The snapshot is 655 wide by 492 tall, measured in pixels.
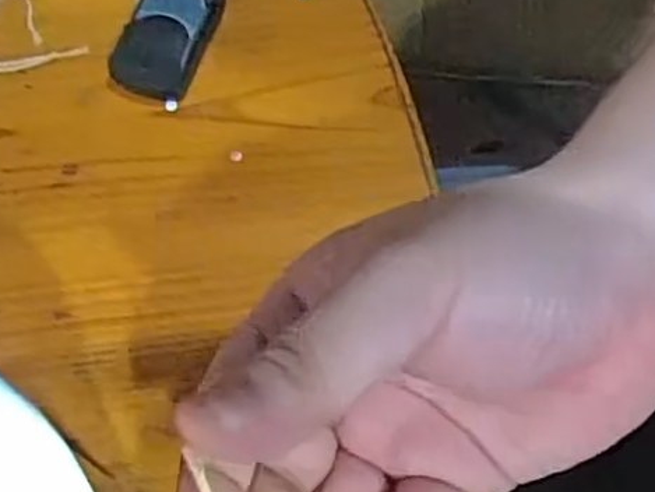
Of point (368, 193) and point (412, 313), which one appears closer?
point (412, 313)

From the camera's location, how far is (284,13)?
1.288 feet

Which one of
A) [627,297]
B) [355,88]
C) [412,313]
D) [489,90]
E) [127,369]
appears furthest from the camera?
[489,90]

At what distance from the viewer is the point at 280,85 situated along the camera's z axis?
1.247ft

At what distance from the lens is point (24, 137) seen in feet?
1.25

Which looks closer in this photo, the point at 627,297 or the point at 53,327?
the point at 627,297

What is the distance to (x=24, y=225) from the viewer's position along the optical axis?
1.199 feet

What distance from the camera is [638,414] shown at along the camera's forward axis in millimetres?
244

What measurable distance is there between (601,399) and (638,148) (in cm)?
6.9

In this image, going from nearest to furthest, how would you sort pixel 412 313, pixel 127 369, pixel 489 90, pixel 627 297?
pixel 412 313
pixel 627 297
pixel 127 369
pixel 489 90

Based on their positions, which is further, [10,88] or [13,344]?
[10,88]

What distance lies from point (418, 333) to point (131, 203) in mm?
192

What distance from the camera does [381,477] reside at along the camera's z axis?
0.839 feet

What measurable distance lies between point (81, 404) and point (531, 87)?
483 millimetres

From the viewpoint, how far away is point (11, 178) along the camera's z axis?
0.37 meters

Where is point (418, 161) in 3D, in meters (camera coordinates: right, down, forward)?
(0.037, -0.034, 0.363)

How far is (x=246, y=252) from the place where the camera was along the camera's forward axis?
352mm

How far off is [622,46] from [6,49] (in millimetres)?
459

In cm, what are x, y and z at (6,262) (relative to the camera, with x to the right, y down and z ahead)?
(-12.9, 0.6, 36.0)

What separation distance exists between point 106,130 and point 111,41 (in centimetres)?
4.2

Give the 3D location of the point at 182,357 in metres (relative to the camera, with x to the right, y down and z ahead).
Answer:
(-0.056, 0.043, 0.341)

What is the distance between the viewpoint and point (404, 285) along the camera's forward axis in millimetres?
206

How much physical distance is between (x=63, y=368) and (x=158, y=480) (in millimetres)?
58
